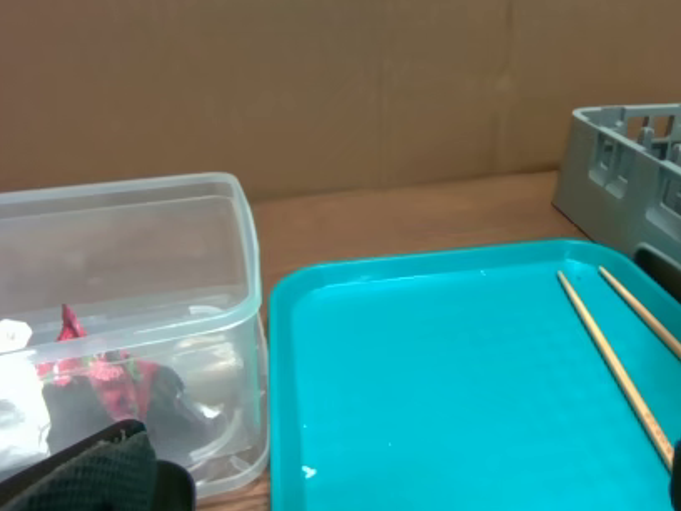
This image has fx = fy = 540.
distance camera the point at (613, 466)
276 mm.
Which is at a greater distance from the camera, the point at (241, 249) or the point at (262, 154)?
The point at (262, 154).
How far back from the lens is the point at (645, 294)?
399 mm.
